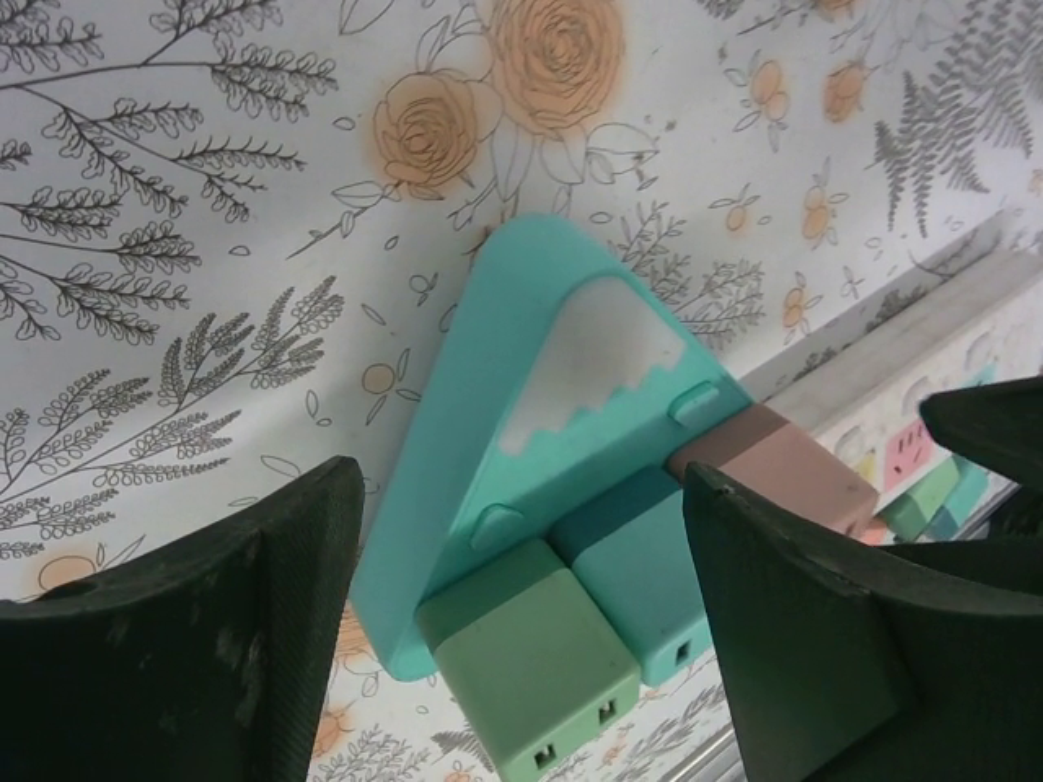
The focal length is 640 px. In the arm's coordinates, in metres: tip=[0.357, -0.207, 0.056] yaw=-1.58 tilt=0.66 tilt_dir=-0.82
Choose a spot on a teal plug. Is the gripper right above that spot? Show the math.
Teal plug: pixel (624, 544)
Spot straight below the gripper: (510, 463)
Error right in the image: about 0.024 m
Error up in the image: about -0.024 m
Image right, in the arm's axes = (cos(yaw), sin(yaw)) = (cos(-1.58), sin(-1.58)) = (-0.009, -1.000)
Image up, in the arm's axes = (-sin(yaw), cos(yaw)) = (1.000, -0.009)
Move = error right * image right + error up * image up = 0.024 * (-0.009, -1.000) + (-0.024) * (1.000, -0.009) = (-0.024, -0.024) m
New position = tip + move = (0.357, -0.207) + (-0.024, -0.024) = (0.333, -0.231) m
Length of the move = sqrt((-0.024)^2 + (-0.024)^2) = 0.034 m
Lined up (within 0.02 m)? 0.034 >= 0.02, so no
